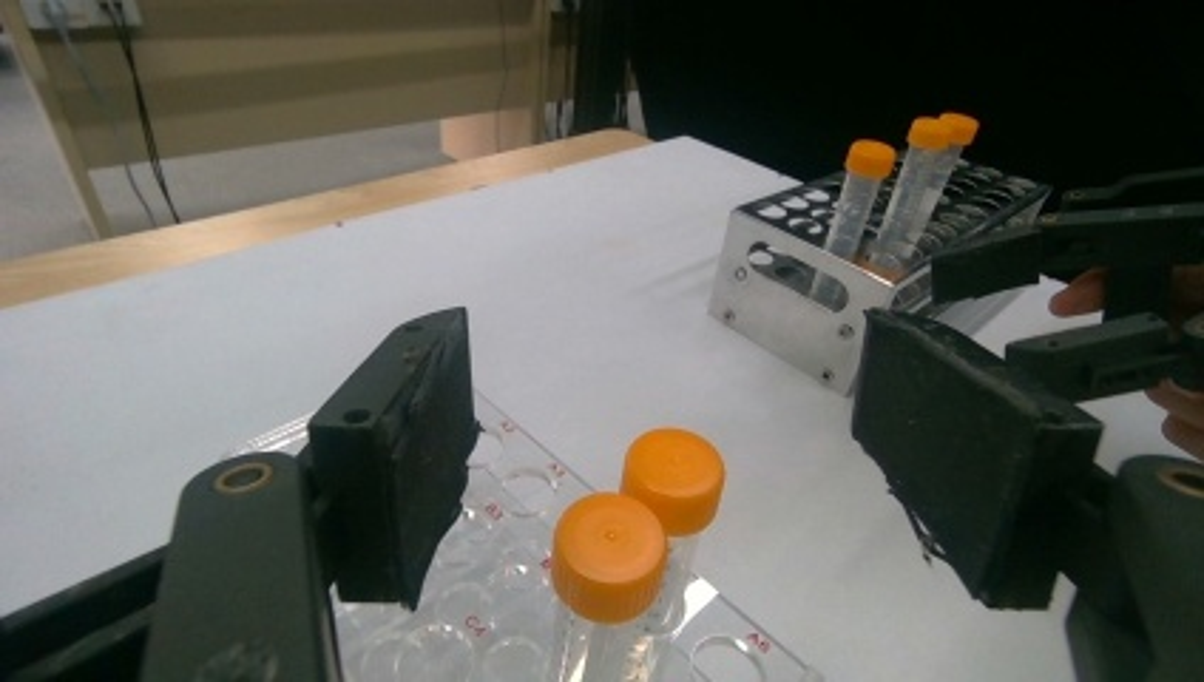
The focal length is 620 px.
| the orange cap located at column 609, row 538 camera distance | 10.9 cm |
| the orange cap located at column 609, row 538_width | 2.0 cm |
